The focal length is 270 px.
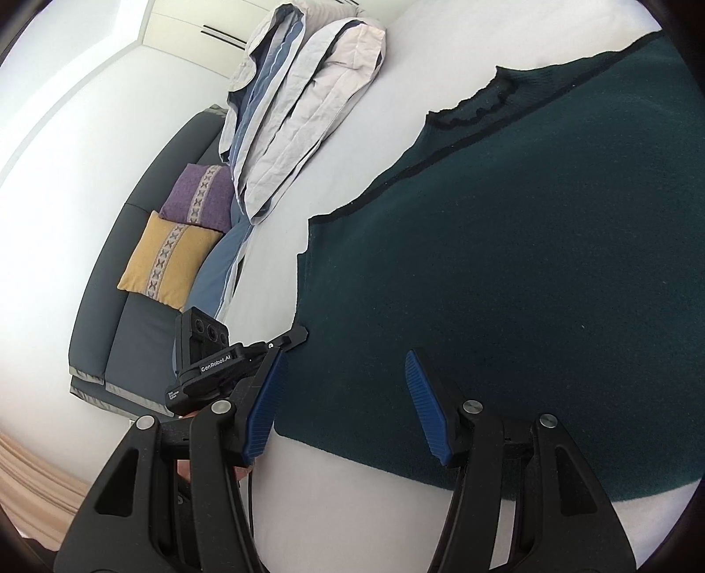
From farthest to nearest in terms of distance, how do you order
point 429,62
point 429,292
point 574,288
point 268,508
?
1. point 429,62
2. point 268,508
3. point 429,292
4. point 574,288

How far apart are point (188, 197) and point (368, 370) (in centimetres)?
158.0

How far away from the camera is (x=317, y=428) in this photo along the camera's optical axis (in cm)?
21.9

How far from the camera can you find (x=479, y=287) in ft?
0.484

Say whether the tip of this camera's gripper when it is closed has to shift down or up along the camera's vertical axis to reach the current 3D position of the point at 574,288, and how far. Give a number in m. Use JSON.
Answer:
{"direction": "up", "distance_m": 0.034}

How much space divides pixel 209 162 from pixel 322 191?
1565mm

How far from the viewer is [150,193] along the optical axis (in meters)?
1.354

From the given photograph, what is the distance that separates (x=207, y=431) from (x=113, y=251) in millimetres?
1801

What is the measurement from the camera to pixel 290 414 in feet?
0.845

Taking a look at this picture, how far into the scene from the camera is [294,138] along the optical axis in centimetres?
62.7

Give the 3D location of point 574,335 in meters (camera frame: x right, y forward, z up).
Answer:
(0.107, 0.092, -0.024)

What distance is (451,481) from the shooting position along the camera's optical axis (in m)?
0.111

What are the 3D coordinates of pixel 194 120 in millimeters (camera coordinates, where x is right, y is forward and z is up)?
(-1203, 1632, 1297)

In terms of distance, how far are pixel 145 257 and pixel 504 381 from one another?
1.623 metres

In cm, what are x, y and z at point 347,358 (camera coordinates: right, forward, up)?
(0.1, 22.2, -6.2)

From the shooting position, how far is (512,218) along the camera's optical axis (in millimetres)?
137

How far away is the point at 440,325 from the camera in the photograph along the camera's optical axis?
0.163m

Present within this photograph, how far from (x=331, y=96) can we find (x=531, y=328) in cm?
64.5

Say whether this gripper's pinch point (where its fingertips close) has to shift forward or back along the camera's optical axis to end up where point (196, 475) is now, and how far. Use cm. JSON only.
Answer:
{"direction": "back", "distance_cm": 8.1}

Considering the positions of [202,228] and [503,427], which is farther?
[202,228]

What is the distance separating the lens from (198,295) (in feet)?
3.500

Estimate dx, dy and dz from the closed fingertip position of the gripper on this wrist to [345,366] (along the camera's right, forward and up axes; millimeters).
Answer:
(-2, 93, -32)

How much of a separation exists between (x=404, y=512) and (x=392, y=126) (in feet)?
1.425

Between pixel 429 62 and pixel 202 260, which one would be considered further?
pixel 202 260

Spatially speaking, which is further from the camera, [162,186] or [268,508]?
[162,186]

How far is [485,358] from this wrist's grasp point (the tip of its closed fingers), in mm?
76

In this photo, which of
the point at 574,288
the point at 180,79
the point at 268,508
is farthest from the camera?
the point at 180,79
